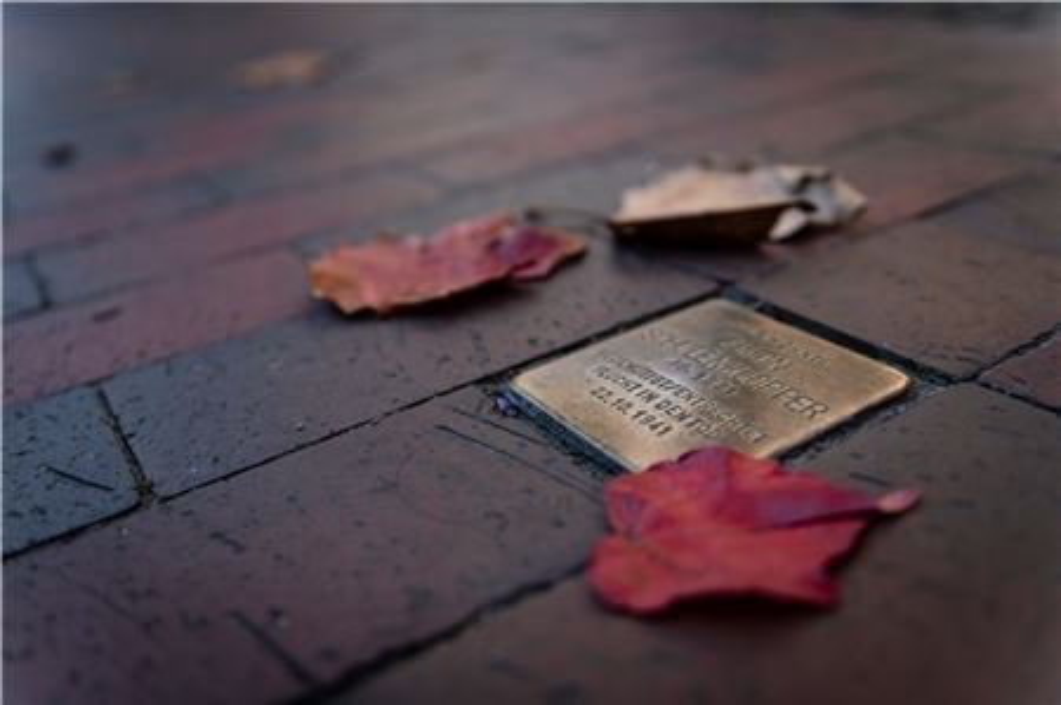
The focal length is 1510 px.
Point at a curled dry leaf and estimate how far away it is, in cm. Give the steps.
Pixel: (727, 531)
Endpoints: (595, 548), (915, 503)
Apparent size = sqrt((915 - 595)^2 + (548 - 503)^2) = 323 px
Physical size ≈ 9.4 cm
Depth = focal length * physical size / apparent size = 1510 * 9.4 / 323 = 43.9 cm
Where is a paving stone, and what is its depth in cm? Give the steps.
Pixel: (364, 366)
Endpoints: (128, 432), (708, 281)
Apparent size = sqrt((708 - 128)^2 + (432 - 281)^2) = 599 px
Physical size ≈ 22.5 cm
Depth = focal length * physical size / apparent size = 1510 * 22.5 / 599 = 56.7 cm
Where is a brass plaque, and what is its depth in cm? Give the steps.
Pixel: (706, 385)
Endpoints: (517, 394), (904, 376)
Apparent size = sqrt((904 - 517)^2 + (394 - 376)^2) = 387 px
Physical size ≈ 13.0 cm
Depth = focal length * physical size / apparent size = 1510 * 13.0 / 387 = 50.7 cm
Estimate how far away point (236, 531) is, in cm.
47.4
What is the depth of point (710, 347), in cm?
53.7
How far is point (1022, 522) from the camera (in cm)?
43.9
